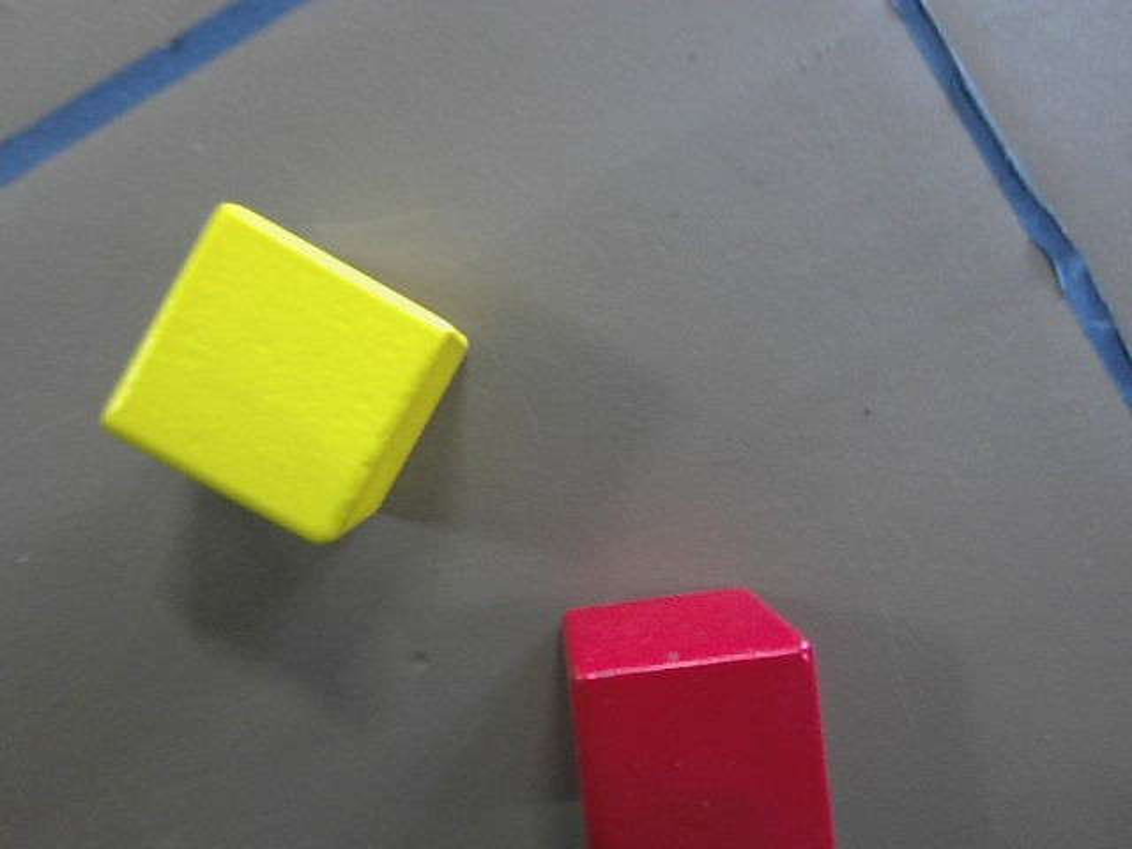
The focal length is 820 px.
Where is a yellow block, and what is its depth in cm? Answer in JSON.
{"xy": [285, 379], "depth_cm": 15.4}
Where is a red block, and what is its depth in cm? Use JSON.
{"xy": [694, 688], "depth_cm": 15.6}
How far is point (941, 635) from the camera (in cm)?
21.0
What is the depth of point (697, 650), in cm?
16.3
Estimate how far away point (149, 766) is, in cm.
20.1
